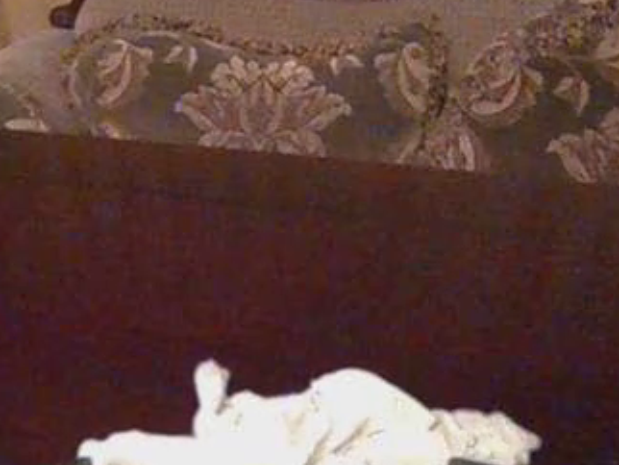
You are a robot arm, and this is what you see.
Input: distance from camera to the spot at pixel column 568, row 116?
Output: 128 centimeters
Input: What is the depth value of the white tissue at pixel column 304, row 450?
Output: 22 centimeters
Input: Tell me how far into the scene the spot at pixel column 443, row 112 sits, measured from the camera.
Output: 138 centimeters
